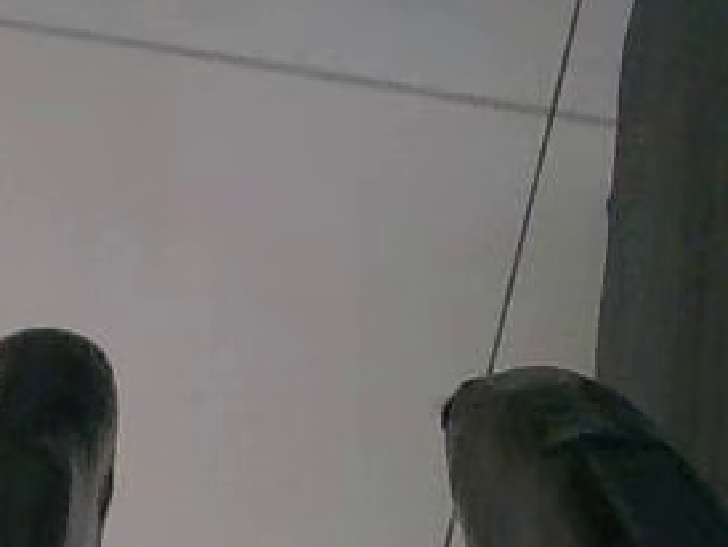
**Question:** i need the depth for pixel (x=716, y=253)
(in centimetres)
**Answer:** 46.4 centimetres

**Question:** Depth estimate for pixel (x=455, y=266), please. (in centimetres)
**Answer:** 86.2 centimetres

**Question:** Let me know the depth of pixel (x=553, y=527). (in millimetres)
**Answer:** 80 millimetres

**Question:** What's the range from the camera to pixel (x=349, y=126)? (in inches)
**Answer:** 36.2 inches

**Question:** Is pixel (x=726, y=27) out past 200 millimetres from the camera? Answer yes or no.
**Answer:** Yes

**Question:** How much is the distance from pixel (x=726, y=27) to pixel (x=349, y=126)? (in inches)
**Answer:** 17.3 inches

